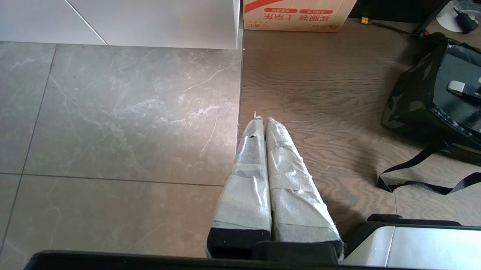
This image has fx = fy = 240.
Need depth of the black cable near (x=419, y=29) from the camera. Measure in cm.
75 centimeters
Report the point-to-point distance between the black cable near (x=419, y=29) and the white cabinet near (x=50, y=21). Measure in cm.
104 centimeters
